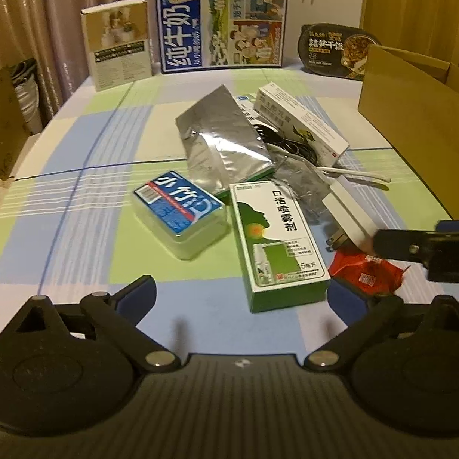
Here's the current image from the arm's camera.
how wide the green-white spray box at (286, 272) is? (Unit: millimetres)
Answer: I'd estimate 57 mm.
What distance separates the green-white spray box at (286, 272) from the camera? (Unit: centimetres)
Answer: About 18.6 cm.
